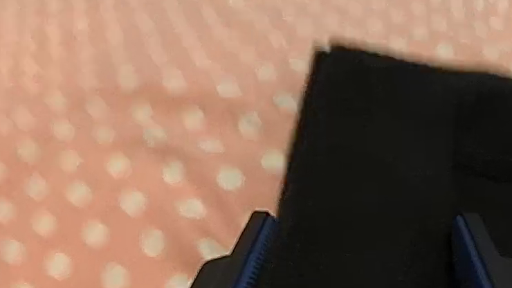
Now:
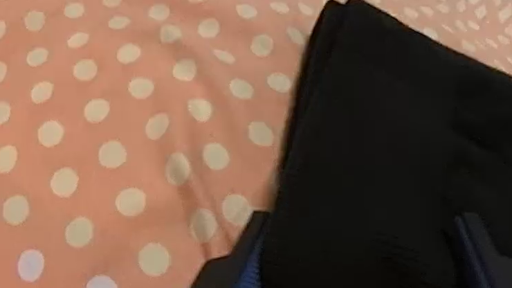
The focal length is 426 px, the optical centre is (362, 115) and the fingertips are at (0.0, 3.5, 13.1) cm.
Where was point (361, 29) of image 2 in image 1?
[342, 79]
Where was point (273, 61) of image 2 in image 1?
[262, 139]
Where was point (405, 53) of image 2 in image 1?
[395, 93]
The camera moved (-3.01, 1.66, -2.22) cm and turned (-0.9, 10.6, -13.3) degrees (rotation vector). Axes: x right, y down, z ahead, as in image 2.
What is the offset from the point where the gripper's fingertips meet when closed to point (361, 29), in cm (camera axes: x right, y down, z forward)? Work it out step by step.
Same point in image 1: (342, 79)
Lens distortion: small
Corrected for the turn = (342, 79) rotated by (0.9, -10.6, 13.3) degrees = (272, 58)
Parallax in x = 272 − 361 = -89 px
Pixels from centre = 272 − 362 = -90 px
Depth = (focal length × move right − pixels from centre × move ahead) / parallax = (426 × (-3.01) − (-90) × (-2.22)) / (-89) = (-1282.26 − 199.8) / (-89) = -1482.06 / (-89) = 16.7 cm
Right of the camera = (x − centre x) × depth / focal length = (361 − 362) × 16.7 / 426 = 0.0 cm
Down from the camera = (y − centre y) × depth / focal length = (29 − 115) × 16.7 / 426 = -3.4 cm
Offset = (right, down, depth) − fingertips = (0.0, -3.4, 16.7) − (0.0, 3.5, 13.1) = (0.0, -6.9, 3.6) cm
Between the fingers? no
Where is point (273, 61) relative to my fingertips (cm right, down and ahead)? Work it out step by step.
Same point in image 1: (262, 139)
Lens distortion: small
Corrected for the turn = (262, 139) rotated by (0.9, -10.6, 13.3) degrees = (172, 99)
Parallax in x = 172 − 273 = -101 px
Pixels from centre = 172 − 362 = -190 px
Depth = (focal length × move right − pixels from centre × move ahead) / parallax = (426 × (-3.01) − (-190) × (-2.22)) / (-101) = (-1282.26 − 421.8) / (-101) = -1704.06 / (-101) = 16.9 cm
Right of the camera = (x − centre x) × depth / focal length = (273 − 362) × 16.9 / 426 = -3.5 cm
Down from the camera = (y − centre y) × depth / focal length = (61 − 115) × 16.9 / 426 = -2.1 cm
Offset = (right, down, depth) − fingertips = (-3.5, -2.1, 16.9) − (0.0, 3.5, 13.1) = (-3.5, -5.6, 3.8) cm
Between the fingers? no
